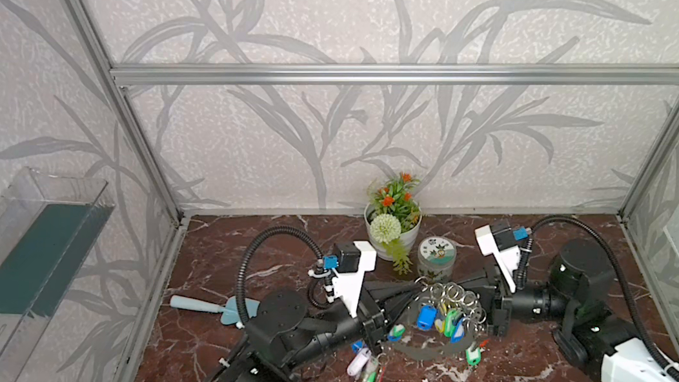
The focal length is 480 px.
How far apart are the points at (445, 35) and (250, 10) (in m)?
0.38
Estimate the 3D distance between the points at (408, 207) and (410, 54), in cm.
31.6
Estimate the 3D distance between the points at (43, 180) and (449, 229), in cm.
85.0
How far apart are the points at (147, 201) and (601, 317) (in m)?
1.04
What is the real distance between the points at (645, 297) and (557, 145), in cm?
40.4
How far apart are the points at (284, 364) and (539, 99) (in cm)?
82.3
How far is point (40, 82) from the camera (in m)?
0.81
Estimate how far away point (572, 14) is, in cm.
91.1
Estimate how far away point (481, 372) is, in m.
0.95
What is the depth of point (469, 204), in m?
1.28
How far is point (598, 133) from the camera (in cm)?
112.0
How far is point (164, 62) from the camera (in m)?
0.97
